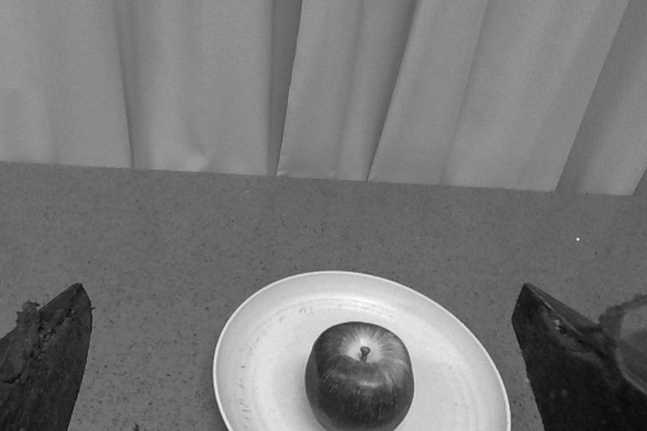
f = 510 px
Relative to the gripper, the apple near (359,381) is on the right.
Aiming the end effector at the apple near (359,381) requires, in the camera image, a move down.
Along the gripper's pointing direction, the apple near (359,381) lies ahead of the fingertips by 15.4 cm.
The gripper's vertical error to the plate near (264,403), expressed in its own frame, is 26.3 cm down.
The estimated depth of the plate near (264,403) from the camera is 39.6 cm.
